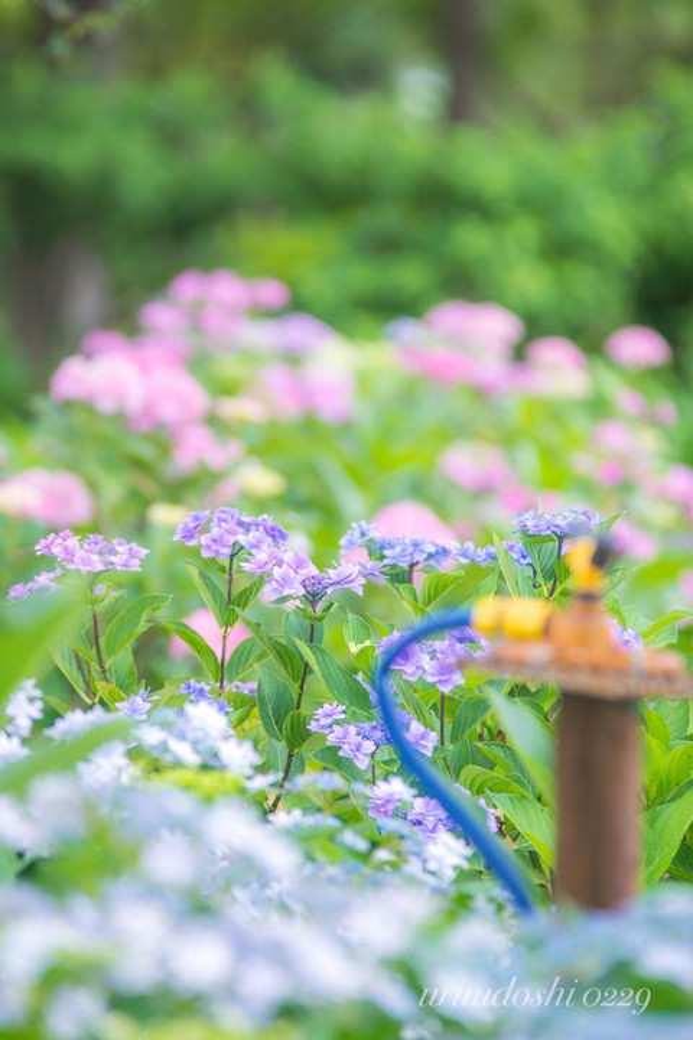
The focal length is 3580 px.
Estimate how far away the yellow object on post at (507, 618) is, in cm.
279.9
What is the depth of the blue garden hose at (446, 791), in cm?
288.2
